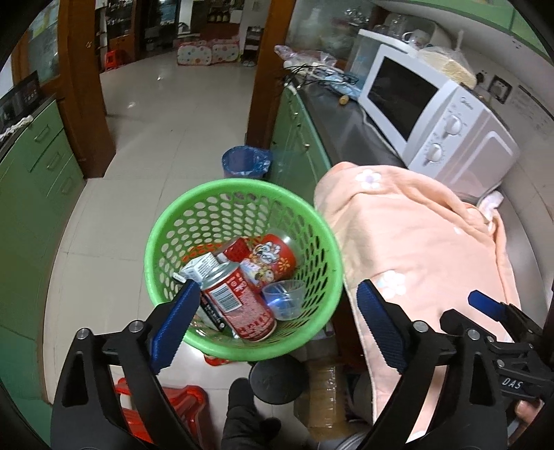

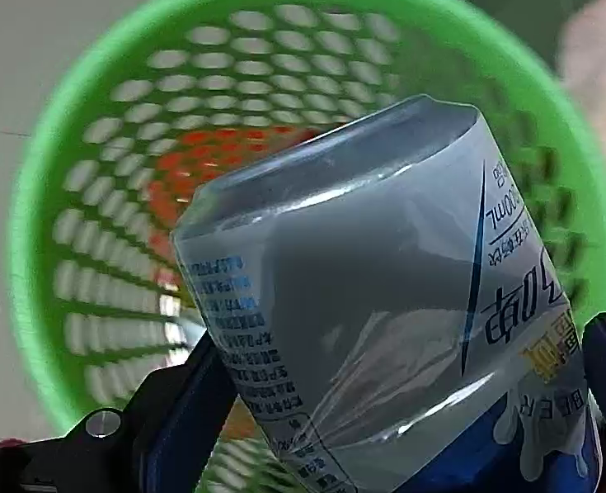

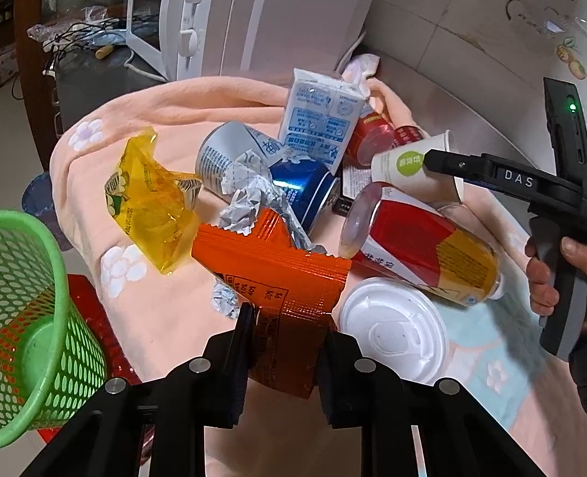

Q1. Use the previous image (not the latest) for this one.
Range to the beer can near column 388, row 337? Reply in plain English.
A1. From where the picture was taken, the beer can near column 388, row 337 is about 0.078 m away.

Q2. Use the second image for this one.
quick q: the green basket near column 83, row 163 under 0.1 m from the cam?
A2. Nope

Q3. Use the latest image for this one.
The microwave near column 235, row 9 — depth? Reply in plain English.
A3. The depth of the microwave near column 235, row 9 is 0.242 m.

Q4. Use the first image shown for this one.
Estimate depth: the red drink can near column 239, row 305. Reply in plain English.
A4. The camera sees the red drink can near column 239, row 305 at a depth of 0.254 m.

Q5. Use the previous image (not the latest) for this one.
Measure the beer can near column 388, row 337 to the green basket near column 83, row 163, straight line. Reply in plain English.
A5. Measured in 3D, the distance from the beer can near column 388, row 337 to the green basket near column 83, row 163 is 0.183 m.

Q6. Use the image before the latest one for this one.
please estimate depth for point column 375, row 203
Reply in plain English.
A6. From the look of it, point column 375, row 203 is 0.074 m from the camera.

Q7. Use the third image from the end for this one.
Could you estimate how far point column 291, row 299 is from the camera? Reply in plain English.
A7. The depth of point column 291, row 299 is 0.342 m.

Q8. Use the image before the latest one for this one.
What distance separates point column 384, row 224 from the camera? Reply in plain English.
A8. The scene depth at point column 384, row 224 is 0.075 m.

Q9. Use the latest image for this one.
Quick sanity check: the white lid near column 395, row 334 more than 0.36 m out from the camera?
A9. Nope

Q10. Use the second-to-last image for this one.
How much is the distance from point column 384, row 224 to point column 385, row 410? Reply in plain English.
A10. The segment joining point column 384, row 224 and point column 385, row 410 has a length of 0.031 m.

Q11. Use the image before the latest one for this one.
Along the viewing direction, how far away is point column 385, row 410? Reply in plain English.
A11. From where the picture was taken, point column 385, row 410 is about 0.080 m away.

